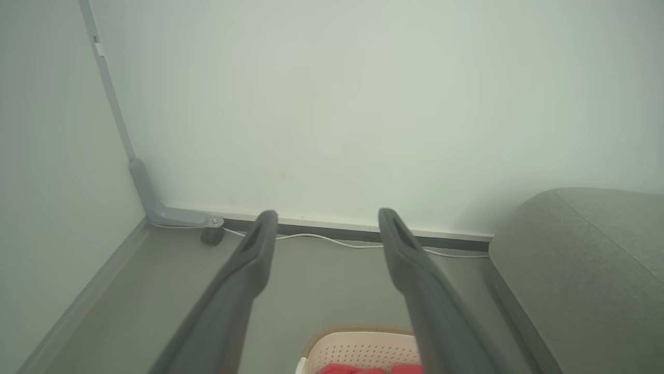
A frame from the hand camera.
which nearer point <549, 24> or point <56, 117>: point <56, 117>
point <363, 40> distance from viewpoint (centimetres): 50.7
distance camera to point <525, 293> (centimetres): 54.2
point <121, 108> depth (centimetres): 57.4
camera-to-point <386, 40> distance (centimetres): 50.6
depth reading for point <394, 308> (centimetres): 64.1
